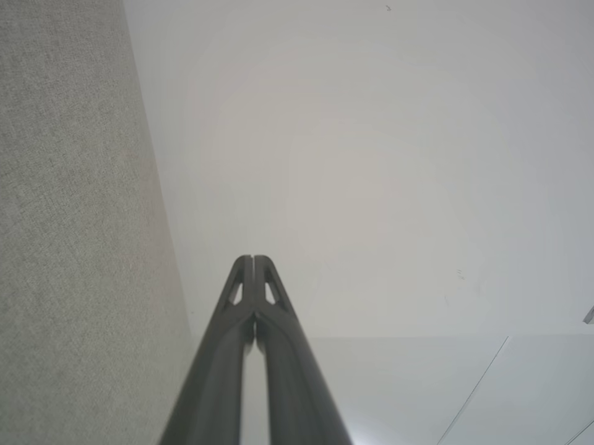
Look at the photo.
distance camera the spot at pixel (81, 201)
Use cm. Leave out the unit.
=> 17.7
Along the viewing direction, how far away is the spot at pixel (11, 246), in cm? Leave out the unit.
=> 12.7
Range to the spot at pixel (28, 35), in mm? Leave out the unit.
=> 135
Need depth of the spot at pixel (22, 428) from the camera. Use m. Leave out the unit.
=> 0.133
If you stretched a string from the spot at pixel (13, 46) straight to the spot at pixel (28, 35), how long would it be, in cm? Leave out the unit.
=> 1.4
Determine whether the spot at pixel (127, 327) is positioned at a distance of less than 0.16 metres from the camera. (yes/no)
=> no
